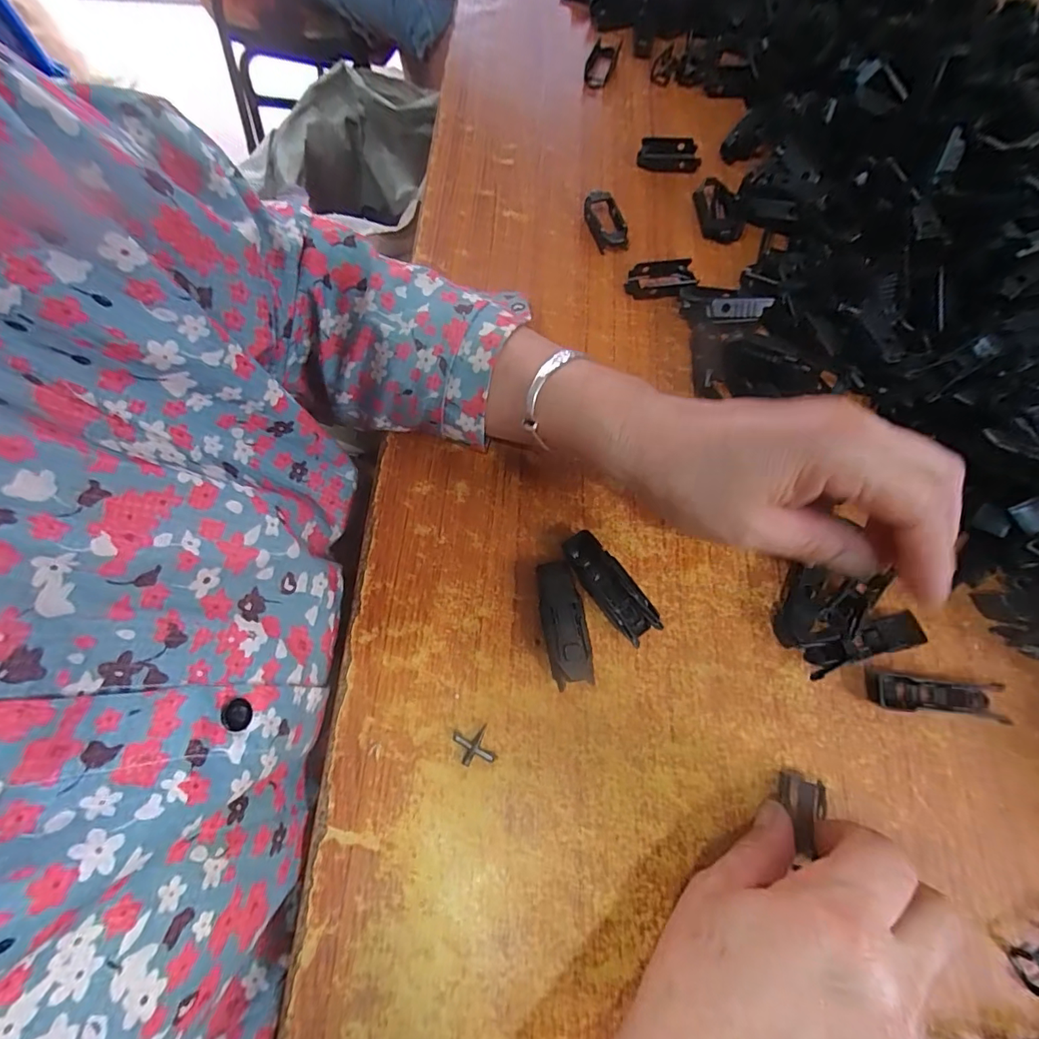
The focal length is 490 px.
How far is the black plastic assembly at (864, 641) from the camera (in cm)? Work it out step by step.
Opposite edges: (805, 660), (919, 622)
Physical size ≈ 6.5 cm
Apparent size = √((919 - 805)² + (660 - 622)²) = 120 px
Depth = focal length × physical size / apparent size = 490 × 6.5 / 120 = 26.5 cm
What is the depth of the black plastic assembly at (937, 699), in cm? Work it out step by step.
Opposite edges: (867, 699), (1006, 717)
Physical size ≈ 7.4 cm
Apparent size = √((1006 - 867)² + (717 - 699)²) = 140 px
Depth = focal length × physical size / apparent size = 490 × 7.4 / 140 = 25.9 cm
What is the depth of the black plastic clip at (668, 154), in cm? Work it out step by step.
Opposite edges: (636, 157), (701, 159)
Physical size ≈ 5.1 cm
Apparent size = √((701 - 636)² + (159 - 157)²) = 65 px
Depth = focal length × physical size / apparent size = 490 × 5.1 / 65 = 38.4 cm
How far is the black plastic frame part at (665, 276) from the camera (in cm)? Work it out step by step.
Opposite edges: (623, 286), (697, 279)
Physical size ≈ 5.3 cm
Apparent size = √((697 - 623)² + (286 - 279)²) = 74 px
Depth = focal length × physical size / apparent size = 490 × 5.3 / 74 = 35.1 cm
